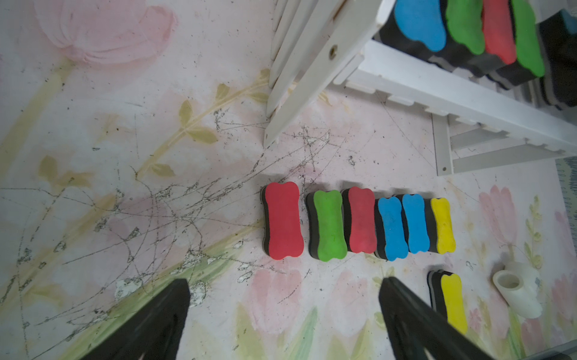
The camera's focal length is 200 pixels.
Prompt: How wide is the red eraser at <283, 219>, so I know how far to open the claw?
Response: 35 mm.

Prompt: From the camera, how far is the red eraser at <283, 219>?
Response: 204 mm.

